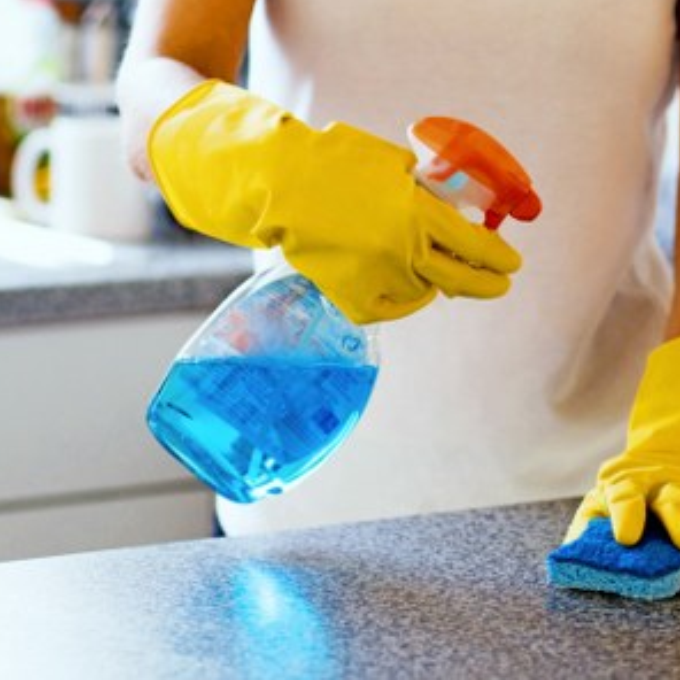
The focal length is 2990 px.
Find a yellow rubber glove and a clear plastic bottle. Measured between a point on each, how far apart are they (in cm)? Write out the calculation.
Yellow rubber glove: at (322, 205), depth ≈ 170.3 cm
Clear plastic bottle: at (304, 343), depth ≈ 177.9 cm
Difference in the image plane ≈ 8.1 cm
Depth difference = 177.9 − 170.3 = 7.6 cm
Total distance = √(difference in the image plane² + depth difference²) = √(8.1² + 7.6²) = 11.1 cm
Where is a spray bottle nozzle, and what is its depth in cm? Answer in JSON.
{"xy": [472, 171], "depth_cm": 166.8}
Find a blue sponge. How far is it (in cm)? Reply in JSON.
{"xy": [621, 563], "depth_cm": 171.5}
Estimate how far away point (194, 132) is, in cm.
176.7
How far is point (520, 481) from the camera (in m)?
2.187
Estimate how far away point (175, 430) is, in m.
1.794
